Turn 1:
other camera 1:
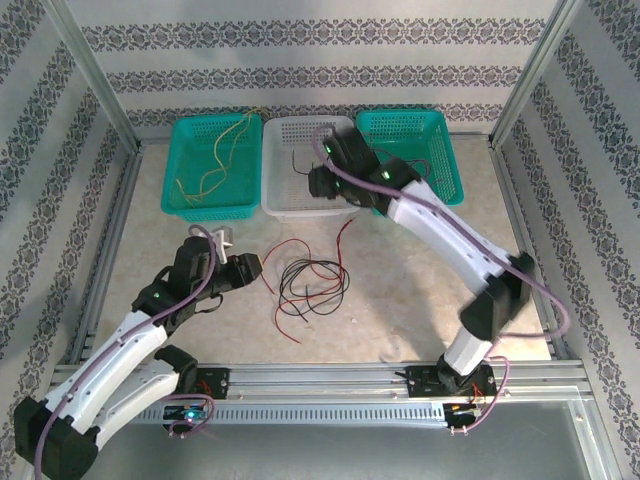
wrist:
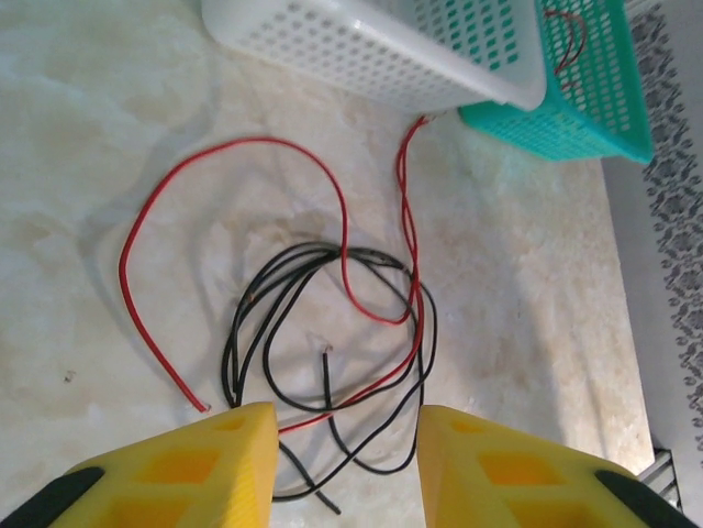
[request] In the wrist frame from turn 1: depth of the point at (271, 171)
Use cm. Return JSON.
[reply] {"estimate_cm": 28.1}
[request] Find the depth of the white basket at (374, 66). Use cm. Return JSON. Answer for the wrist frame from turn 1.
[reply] {"estimate_cm": 27.5}
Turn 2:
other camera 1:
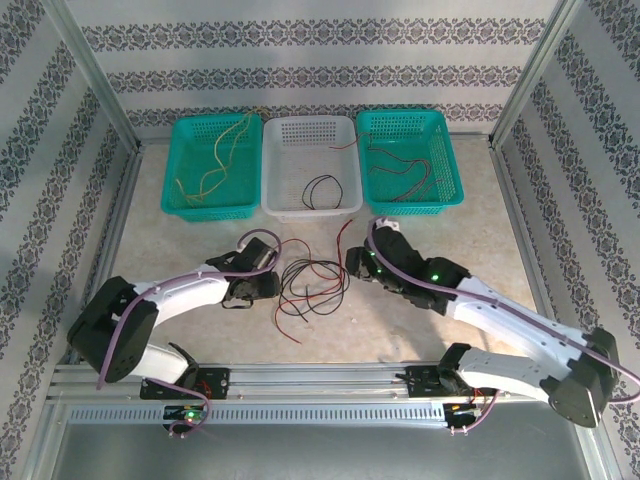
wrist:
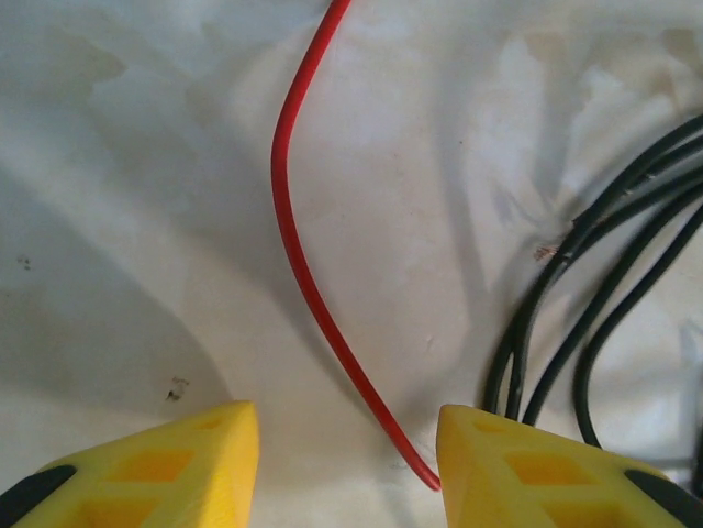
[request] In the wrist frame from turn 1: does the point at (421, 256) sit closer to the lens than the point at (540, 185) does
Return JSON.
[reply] {"estimate": true}
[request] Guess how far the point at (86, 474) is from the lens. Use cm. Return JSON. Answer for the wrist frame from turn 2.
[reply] {"estimate_cm": 6.3}
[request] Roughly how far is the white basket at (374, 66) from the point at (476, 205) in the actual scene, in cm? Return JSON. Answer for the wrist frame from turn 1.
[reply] {"estimate_cm": 20.2}
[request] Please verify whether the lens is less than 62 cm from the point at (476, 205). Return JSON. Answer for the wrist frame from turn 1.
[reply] {"estimate": true}
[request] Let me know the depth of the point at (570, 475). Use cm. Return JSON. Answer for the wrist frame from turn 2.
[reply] {"estimate_cm": 6.8}
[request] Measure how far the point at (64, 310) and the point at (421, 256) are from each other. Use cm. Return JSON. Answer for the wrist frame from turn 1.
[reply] {"estimate_cm": 25.5}
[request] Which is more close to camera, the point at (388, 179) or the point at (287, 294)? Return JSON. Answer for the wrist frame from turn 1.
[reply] {"estimate": "point at (287, 294)"}
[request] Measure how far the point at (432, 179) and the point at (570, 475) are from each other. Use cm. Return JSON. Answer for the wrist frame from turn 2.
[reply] {"estimate_cm": 6.2}
